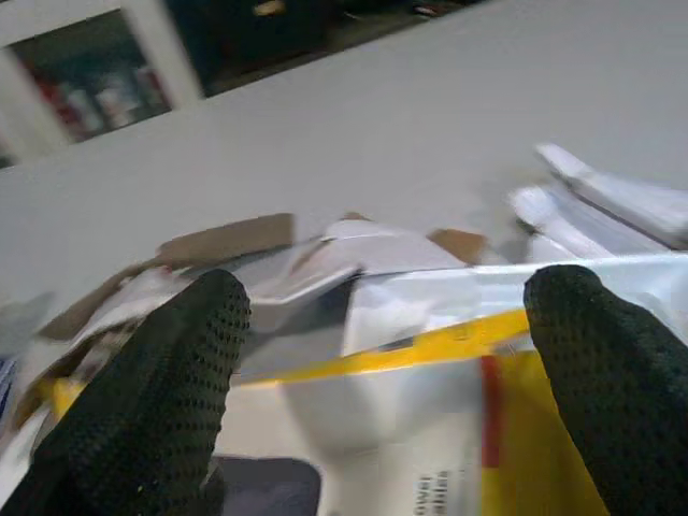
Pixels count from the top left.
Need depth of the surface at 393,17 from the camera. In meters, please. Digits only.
0.951

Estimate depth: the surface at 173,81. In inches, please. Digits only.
34.0

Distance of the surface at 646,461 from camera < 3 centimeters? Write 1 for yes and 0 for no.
0

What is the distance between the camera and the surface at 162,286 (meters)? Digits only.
0.251

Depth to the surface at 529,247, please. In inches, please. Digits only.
9.0

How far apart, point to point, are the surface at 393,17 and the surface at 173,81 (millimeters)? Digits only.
487

